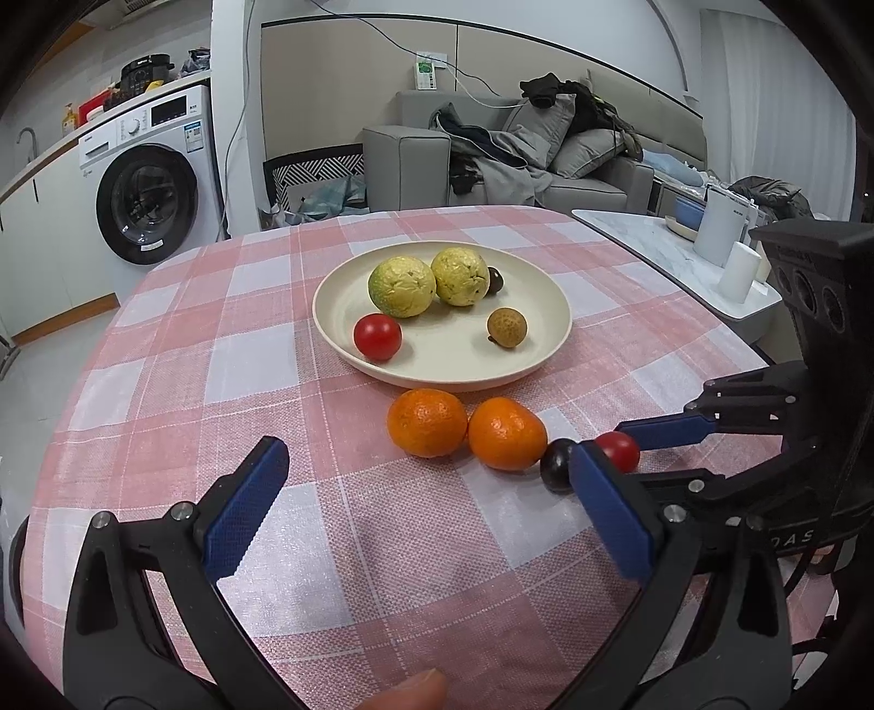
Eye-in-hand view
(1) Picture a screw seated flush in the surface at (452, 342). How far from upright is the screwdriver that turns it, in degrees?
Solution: 1
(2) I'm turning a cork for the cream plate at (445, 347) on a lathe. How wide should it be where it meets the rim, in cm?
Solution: 19
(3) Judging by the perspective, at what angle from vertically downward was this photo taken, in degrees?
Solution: 49
